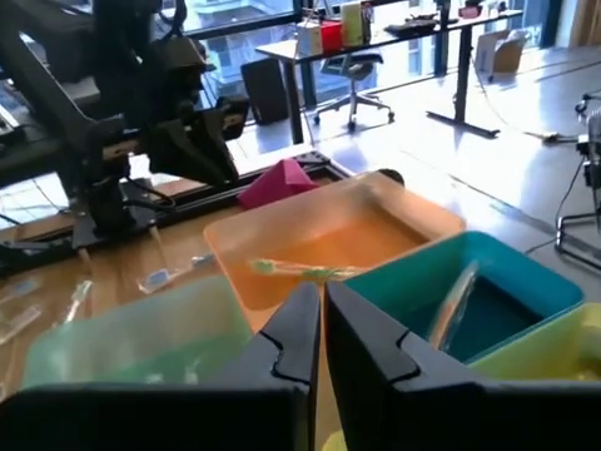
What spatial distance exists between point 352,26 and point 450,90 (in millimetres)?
1921

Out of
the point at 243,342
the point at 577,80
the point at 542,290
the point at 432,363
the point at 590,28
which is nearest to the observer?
the point at 432,363

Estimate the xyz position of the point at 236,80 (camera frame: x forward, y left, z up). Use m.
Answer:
(3.591, 0.577, 1.286)

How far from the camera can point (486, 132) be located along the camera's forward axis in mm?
2931

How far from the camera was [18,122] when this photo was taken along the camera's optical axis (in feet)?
3.300

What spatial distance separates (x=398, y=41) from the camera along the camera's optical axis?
2.369m

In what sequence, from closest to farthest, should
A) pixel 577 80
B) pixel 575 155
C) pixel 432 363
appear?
pixel 432 363 → pixel 575 155 → pixel 577 80

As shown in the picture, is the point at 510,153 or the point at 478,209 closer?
the point at 478,209

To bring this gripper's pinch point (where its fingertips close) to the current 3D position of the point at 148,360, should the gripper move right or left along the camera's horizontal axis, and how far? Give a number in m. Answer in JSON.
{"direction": "left", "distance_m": 0.162}

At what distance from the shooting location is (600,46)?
442.9cm

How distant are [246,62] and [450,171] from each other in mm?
2024

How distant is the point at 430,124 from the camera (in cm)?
325.2

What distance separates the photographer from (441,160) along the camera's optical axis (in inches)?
105.29

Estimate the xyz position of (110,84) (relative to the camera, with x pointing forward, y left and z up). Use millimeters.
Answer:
(409, 195, 145)

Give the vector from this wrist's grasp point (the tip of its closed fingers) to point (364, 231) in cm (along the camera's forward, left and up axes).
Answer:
(45.0, -8.1, 1.1)

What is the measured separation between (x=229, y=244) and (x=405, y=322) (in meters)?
0.232

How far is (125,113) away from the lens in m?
0.405

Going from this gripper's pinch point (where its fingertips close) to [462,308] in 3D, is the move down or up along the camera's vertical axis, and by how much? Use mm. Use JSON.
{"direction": "down", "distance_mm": 59}

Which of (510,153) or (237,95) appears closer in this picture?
(237,95)

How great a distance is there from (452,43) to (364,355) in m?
4.336

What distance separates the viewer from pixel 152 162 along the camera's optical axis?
1.306 feet

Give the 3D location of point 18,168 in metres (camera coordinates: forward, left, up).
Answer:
(0.863, 0.620, 0.125)

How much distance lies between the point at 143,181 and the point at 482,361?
61.4cm

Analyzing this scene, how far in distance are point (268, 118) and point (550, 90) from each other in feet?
8.015

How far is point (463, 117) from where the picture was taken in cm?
316.2

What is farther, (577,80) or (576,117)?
(577,80)

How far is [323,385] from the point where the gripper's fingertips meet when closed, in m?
0.280
